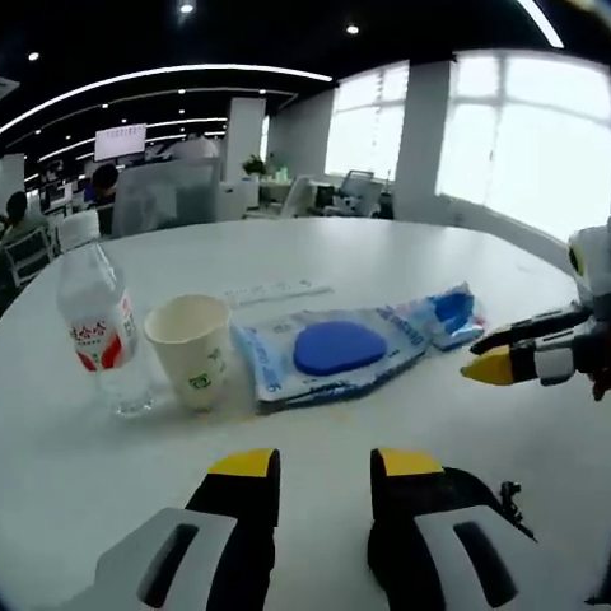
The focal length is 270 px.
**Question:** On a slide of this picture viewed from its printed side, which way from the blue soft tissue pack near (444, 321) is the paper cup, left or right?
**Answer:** left

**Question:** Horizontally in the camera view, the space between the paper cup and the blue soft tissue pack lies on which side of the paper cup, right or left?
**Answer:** right

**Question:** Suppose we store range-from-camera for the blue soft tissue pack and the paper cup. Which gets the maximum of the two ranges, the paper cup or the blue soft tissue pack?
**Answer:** the blue soft tissue pack

